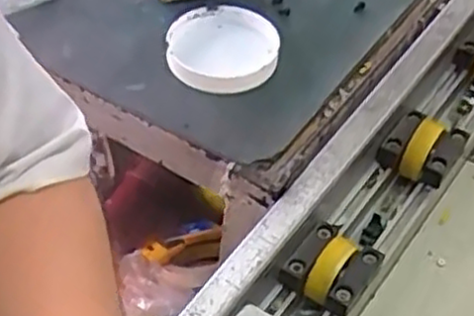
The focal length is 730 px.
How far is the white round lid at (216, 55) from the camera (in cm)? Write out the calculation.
Edge pixels: (165, 49), (279, 49)
True span ≈ 8.9 cm
Apparent span = 279 − 165 = 114 px
Distance from the camera = focal length × true span ÷ apparent span = 730 × 8.9 ÷ 114 = 57.0 cm
